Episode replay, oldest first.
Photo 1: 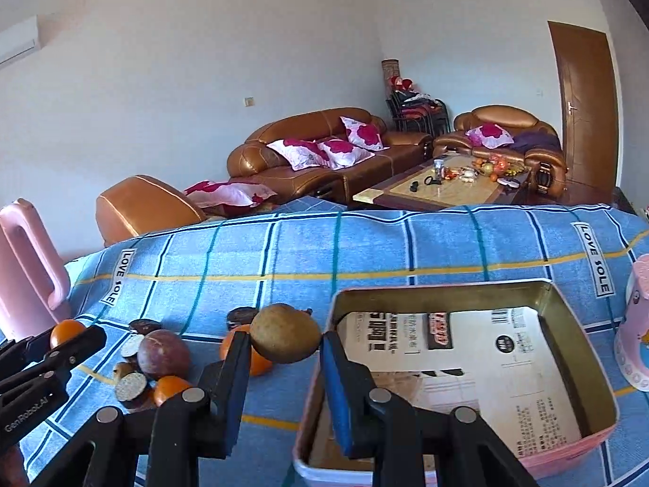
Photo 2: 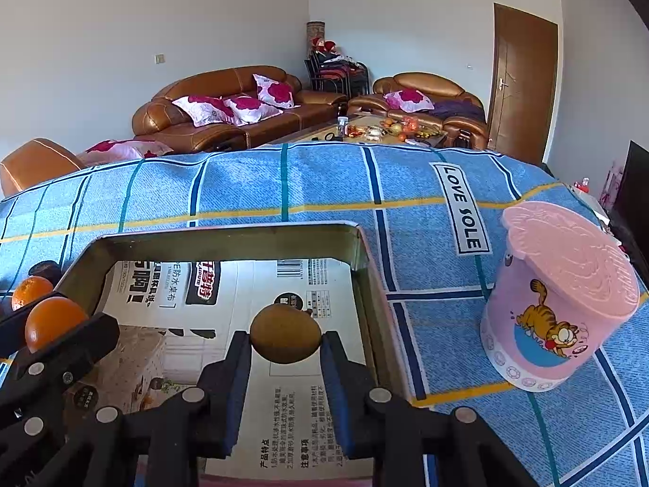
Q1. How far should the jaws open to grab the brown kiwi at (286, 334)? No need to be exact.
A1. Around 29 mm across.

